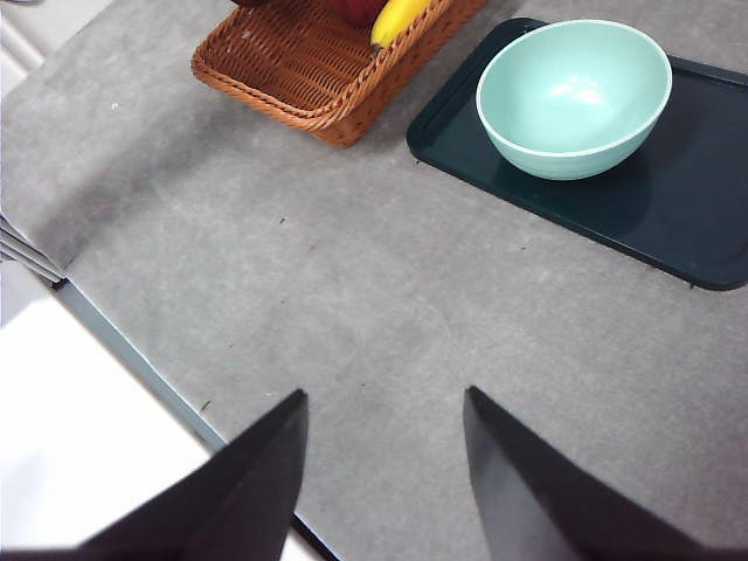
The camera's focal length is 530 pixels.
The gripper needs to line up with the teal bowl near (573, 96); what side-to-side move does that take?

It's 0.141 m right.

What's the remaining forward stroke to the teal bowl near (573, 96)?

Close to 0.314 m.

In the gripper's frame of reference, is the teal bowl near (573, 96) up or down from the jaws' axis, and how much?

Shift 0.056 m up.

